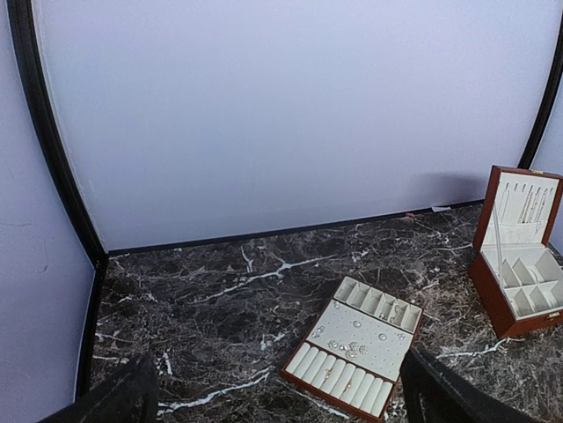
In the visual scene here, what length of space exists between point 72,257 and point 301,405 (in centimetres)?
47.7

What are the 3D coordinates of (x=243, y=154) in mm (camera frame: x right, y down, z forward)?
(-55, -104, 537)

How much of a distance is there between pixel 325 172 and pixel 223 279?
28.8 cm

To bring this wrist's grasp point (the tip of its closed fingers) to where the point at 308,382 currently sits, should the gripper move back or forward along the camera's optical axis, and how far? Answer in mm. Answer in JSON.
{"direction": "forward", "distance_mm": 270}

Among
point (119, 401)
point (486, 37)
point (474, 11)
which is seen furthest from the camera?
point (486, 37)

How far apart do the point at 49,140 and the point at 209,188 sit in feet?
1.022

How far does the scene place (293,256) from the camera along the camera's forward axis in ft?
1.906

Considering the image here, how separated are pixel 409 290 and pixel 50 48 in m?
0.744

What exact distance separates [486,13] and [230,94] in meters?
0.572

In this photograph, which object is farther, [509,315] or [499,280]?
[499,280]

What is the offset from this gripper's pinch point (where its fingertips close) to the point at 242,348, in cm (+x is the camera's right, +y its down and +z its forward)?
(-5.0, 15.1, 33.2)

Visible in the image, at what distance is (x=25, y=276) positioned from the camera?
32.4cm

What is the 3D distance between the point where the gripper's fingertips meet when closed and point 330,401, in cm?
33.4

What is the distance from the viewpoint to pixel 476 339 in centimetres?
41.5

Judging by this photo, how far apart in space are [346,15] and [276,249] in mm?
448

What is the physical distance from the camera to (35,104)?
1.162 ft

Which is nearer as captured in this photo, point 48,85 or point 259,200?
point 48,85

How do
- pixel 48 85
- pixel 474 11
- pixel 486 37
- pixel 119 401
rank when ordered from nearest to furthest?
pixel 119 401 < pixel 48 85 < pixel 474 11 < pixel 486 37

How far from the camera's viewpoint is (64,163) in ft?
1.449

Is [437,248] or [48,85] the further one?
[437,248]

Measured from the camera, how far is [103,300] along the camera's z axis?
0.476 metres

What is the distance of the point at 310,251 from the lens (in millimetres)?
590

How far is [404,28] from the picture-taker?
1.445 feet

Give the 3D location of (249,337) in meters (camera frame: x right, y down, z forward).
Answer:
(-0.038, 0.193, 0.439)

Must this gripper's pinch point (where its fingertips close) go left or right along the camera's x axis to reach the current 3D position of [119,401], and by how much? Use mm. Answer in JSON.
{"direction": "left", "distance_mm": 45}

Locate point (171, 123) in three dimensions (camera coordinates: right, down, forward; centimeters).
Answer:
(-17.1, -14.8, 47.2)

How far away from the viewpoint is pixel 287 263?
56.3 cm
